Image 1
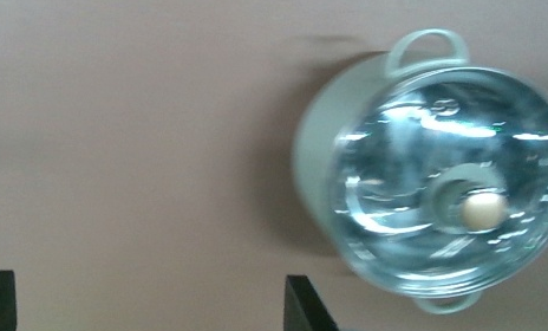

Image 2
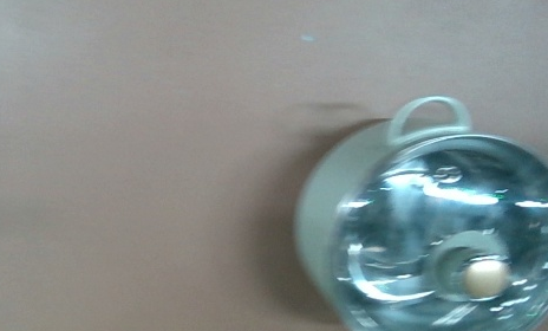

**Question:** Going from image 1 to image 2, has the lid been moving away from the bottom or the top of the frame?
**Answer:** the top

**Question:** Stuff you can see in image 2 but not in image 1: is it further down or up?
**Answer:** up

